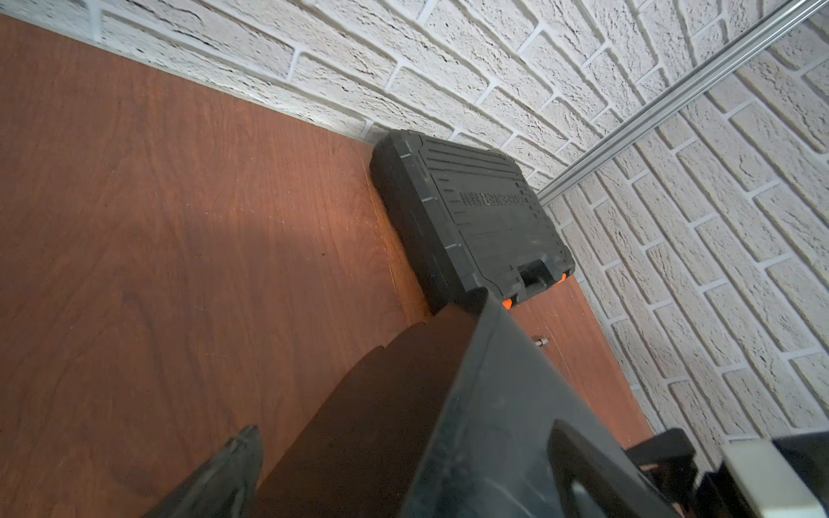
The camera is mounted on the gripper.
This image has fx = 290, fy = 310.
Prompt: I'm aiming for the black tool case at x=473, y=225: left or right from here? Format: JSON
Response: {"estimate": "right"}

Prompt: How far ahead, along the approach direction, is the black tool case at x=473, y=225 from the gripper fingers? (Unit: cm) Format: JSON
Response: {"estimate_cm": 31.7}

